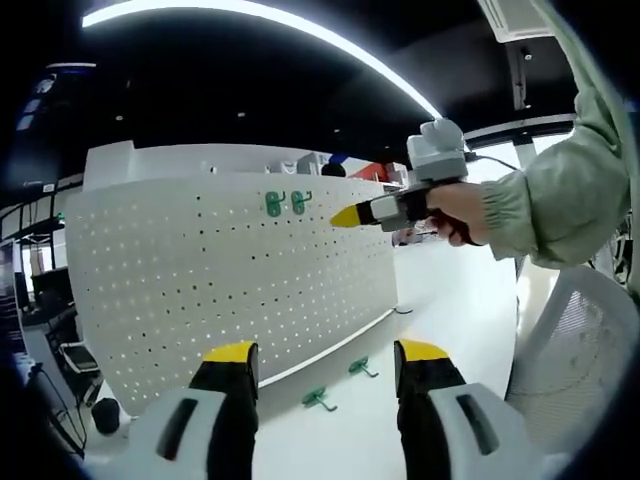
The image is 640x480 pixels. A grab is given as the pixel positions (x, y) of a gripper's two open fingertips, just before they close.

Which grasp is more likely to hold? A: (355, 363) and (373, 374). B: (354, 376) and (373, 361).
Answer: A

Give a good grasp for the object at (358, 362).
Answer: [[349, 362], [380, 369]]

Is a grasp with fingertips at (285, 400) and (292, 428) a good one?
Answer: No

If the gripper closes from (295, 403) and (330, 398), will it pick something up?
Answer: No

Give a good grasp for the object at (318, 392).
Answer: [[309, 391], [317, 412]]

